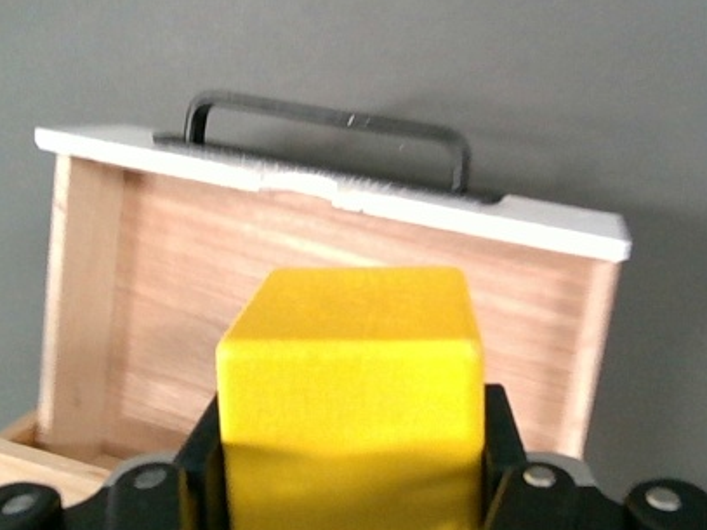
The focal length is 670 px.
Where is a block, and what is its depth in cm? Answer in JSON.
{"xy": [350, 414], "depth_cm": 12.4}
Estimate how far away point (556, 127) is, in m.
0.46
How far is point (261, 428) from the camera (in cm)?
12.5
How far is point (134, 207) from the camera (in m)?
0.43
